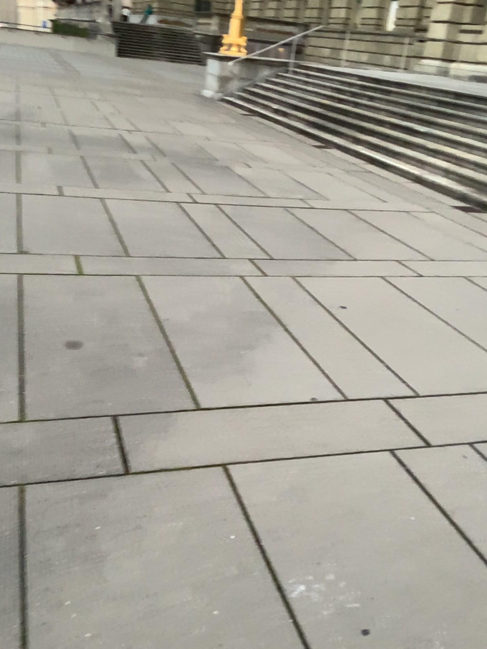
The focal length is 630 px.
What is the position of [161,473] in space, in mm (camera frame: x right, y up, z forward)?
(-306, -555, 2355)

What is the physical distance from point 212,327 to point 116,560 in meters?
1.82

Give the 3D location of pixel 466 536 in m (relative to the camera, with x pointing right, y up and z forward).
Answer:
(0.78, -0.74, 2.25)

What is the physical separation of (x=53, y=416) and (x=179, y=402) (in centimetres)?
55

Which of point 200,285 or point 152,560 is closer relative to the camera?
point 152,560

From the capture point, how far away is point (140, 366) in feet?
10.1

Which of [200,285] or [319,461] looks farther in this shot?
[200,285]

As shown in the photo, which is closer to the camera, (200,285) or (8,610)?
(8,610)

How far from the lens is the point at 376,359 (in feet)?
11.5

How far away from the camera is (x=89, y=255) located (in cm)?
443

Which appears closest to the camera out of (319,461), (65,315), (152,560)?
(152,560)

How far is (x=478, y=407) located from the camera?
10.3ft

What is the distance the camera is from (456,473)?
2.59 m

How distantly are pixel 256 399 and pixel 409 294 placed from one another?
2.02 metres

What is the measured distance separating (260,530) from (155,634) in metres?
0.54

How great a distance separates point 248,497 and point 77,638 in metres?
0.80

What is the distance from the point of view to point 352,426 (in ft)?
9.34

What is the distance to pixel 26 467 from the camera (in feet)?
7.47

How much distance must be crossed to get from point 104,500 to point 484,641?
49.4 inches

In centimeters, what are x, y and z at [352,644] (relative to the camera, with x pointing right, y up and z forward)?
(30, -89, 178)

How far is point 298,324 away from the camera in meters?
3.81

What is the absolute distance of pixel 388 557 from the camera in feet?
6.91

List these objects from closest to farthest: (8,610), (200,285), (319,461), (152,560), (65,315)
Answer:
(8,610), (152,560), (319,461), (65,315), (200,285)
